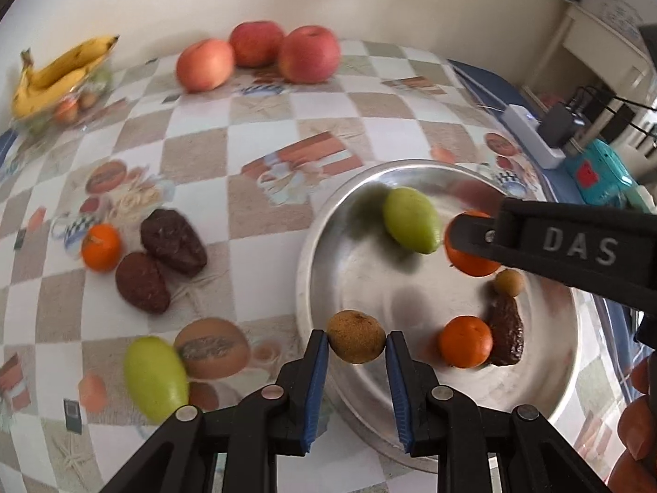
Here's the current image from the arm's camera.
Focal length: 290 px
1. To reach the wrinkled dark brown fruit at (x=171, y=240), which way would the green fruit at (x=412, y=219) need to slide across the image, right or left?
left
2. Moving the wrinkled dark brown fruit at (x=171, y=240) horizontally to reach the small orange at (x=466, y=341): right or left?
right
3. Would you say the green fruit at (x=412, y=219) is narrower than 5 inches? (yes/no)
yes
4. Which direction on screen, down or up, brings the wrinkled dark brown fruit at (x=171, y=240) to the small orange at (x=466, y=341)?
down
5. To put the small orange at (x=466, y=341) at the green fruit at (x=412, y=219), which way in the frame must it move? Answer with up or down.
up
